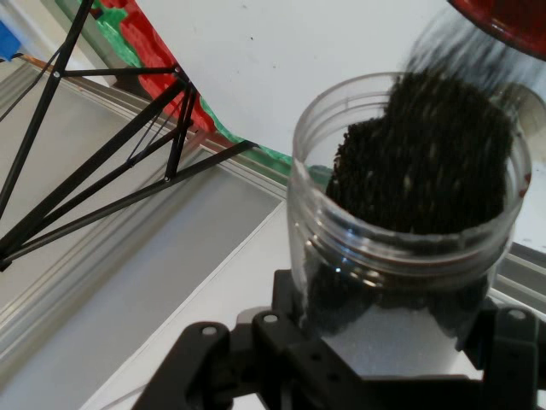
Say the depth of the surface at x=92, y=26.
Answer:
122.0 cm
Give me the depth of the surface at x=116, y=154.
Answer:
133.0 cm
Camera-to-surface at x=151, y=372 range?
Answer:
82.6 cm
Which is nearer in depth, the surface at x=142, y=330 or the surface at x=30, y=66?
Answer:
the surface at x=142, y=330
What's the z-distance of the surface at x=136, y=258 from the camera?
Answer:
104.5 cm
